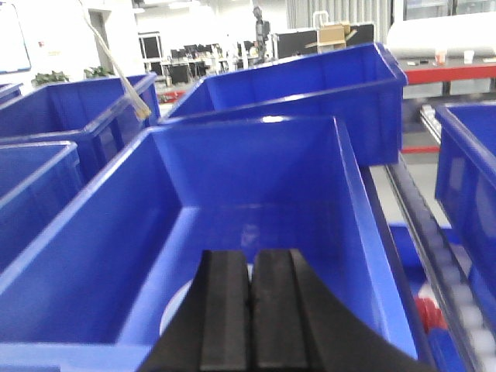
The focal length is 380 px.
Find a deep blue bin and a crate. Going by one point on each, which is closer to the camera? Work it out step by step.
Deep blue bin: at (187, 190), depth ≈ 74.0 cm
Crate: at (42, 178), depth ≈ 58.5 cm
Compare the depths: 58.5 < 74.0
Answer: crate
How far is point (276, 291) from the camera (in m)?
0.096
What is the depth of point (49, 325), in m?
0.403
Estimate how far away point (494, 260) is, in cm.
47.1
